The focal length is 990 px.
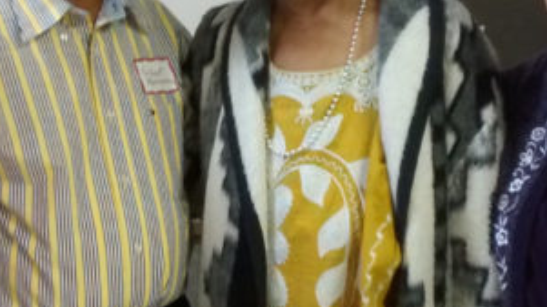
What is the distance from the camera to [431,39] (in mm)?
1644

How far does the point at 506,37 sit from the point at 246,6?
185 cm

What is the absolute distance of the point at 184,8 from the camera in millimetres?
3635

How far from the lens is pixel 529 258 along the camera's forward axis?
142 centimetres

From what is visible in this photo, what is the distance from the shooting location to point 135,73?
1.71 metres

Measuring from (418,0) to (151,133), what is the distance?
508mm

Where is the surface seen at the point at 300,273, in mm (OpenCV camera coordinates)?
(46, 201, 1666)

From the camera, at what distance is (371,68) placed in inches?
66.7

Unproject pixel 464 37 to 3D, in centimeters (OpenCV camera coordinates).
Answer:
(32, -20, 168)

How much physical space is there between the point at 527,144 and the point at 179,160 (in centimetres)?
61

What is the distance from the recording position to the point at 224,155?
5.62 ft

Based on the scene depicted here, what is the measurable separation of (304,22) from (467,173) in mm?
418

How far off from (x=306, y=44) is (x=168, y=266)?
1.52 ft

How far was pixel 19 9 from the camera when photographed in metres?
1.63

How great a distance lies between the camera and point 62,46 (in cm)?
164

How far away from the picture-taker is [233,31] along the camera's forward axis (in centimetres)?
181

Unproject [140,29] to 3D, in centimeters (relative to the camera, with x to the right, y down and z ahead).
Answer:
(-24, -22, 178)

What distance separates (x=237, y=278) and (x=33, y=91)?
464 millimetres
